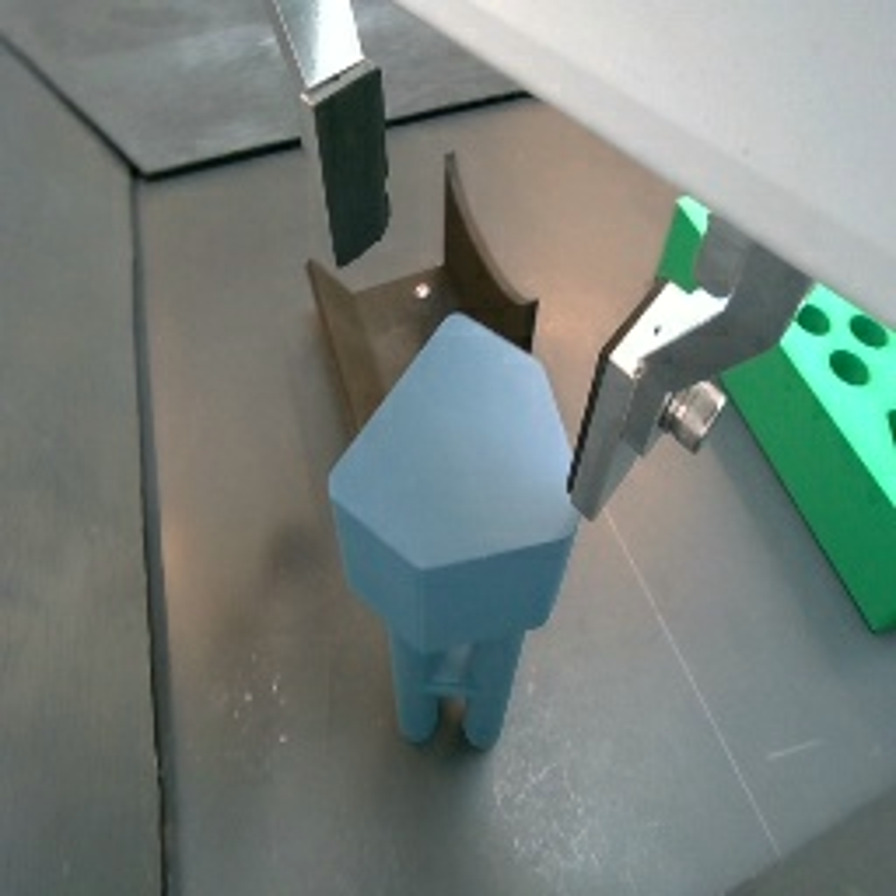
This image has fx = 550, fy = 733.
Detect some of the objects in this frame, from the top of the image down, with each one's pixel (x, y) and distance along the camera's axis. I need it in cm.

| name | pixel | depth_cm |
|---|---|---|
| brown plastic holder | [372, 334] | 37.4 |
| green block with holes | [820, 404] | 29.2 |
| blue plastic block | [456, 523] | 13.6 |

